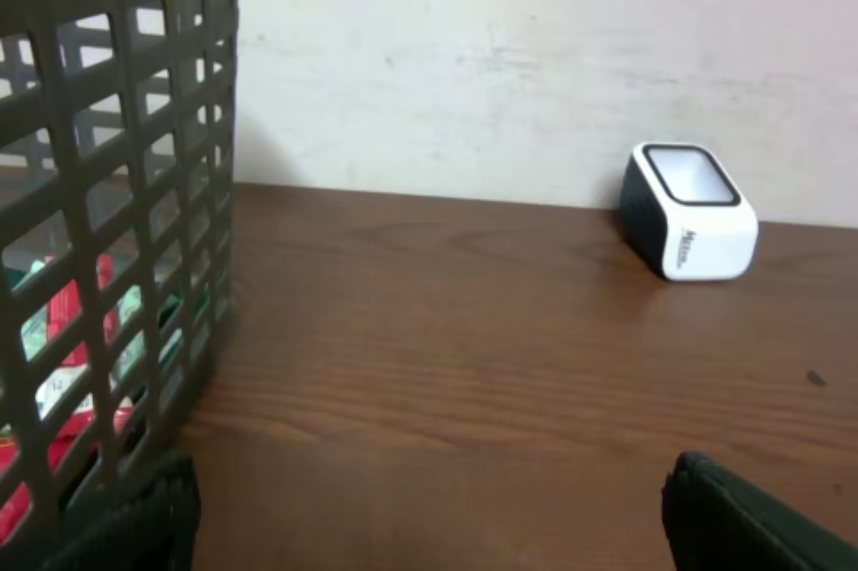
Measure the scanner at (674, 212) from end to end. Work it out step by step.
Physical size ≈ 12.3 cm
Edges: (618, 212), (753, 212)
Size in pixels = 753 - 618 = 135 px
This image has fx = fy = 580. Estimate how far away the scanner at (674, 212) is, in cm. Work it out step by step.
Depth = focal length · physical size / size in pixels = 580 · 12.3 / 135 = 52.8 cm
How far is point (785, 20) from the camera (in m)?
0.536
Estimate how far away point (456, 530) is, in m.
0.277
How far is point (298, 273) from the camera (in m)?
0.465
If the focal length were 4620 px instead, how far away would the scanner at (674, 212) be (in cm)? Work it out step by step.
Depth = focal length · physical size / size in pixels = 4620 · 12.3 / 135 = 420.9 cm
